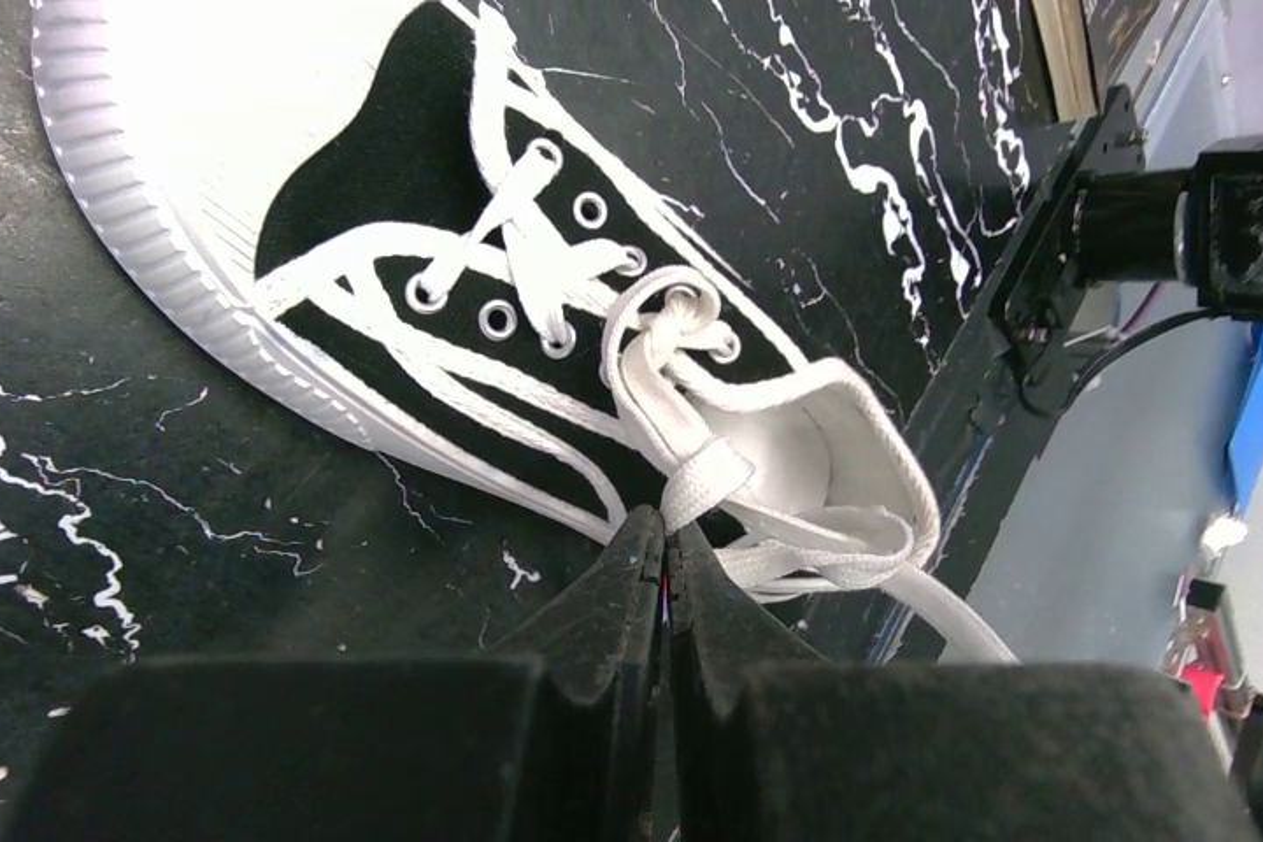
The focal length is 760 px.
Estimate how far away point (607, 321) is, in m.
0.167
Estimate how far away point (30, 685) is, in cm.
15.9
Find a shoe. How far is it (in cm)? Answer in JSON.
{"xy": [349, 193], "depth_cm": 15.1}
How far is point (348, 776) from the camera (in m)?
0.030
